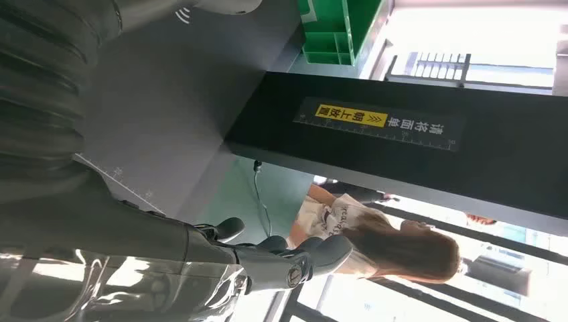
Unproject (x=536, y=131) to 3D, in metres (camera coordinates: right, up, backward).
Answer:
(0.255, 0.033, -0.286)

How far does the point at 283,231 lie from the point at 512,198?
521mm

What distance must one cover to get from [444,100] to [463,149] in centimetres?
6.9

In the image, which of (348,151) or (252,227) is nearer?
(348,151)

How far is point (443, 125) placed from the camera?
1.055 feet

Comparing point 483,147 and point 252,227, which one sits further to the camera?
point 252,227

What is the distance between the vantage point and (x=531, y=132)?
0.944ft

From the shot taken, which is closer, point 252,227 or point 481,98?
point 481,98

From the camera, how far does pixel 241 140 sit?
0.403m

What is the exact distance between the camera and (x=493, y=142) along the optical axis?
11.59 inches

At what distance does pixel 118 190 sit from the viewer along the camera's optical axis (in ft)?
0.949

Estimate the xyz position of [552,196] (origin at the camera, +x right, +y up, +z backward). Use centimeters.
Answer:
(24.1, -2.9, -25.5)

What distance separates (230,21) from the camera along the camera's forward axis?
1.237ft

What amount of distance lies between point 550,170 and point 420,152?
11.1 centimetres

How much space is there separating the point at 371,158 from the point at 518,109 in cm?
16.0

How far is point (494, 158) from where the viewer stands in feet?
0.941

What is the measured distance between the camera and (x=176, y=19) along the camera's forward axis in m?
0.309

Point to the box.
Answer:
(338,30)
